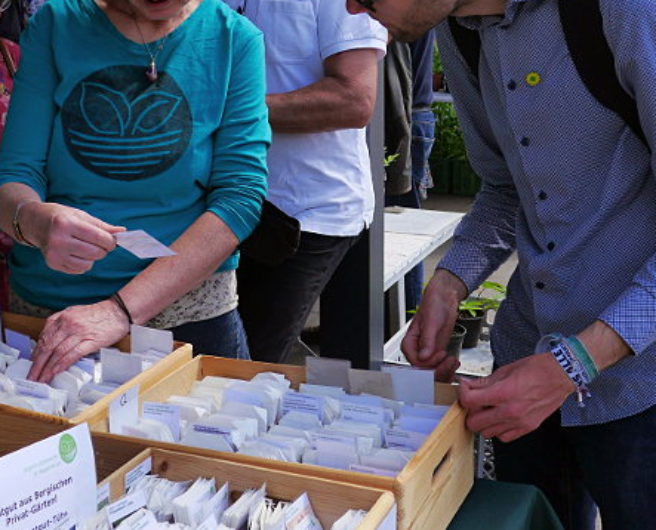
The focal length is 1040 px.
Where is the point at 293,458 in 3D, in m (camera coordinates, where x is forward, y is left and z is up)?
(1.46, 0.05, -0.27)

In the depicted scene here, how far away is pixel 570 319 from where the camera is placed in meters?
1.68

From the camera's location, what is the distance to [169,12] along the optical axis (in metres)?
1.98

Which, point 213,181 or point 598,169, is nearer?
point 598,169

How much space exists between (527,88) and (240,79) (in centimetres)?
68

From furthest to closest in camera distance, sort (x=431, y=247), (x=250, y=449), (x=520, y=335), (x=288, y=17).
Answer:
1. (x=431, y=247)
2. (x=288, y=17)
3. (x=520, y=335)
4. (x=250, y=449)

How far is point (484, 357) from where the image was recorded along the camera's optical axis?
3.97 meters

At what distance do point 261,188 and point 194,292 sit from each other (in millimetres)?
254

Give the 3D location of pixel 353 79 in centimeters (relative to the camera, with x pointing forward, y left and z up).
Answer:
(258, -6, 46)

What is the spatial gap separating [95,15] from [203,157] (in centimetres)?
35

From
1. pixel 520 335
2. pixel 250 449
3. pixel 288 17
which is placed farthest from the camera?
pixel 288 17

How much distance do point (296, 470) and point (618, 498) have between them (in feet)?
2.09

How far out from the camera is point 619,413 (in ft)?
5.46

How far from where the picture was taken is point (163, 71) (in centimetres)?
201

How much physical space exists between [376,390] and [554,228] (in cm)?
38

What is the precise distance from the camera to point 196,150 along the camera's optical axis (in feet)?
6.60

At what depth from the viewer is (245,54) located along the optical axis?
2.07 m

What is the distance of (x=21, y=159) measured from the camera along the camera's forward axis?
2.00 m

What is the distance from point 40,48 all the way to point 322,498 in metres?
1.14

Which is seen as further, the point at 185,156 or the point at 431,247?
the point at 431,247

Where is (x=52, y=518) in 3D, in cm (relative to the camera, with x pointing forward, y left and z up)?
(123, 32, -30)

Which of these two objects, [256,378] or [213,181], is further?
[213,181]

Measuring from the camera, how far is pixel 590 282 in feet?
5.40
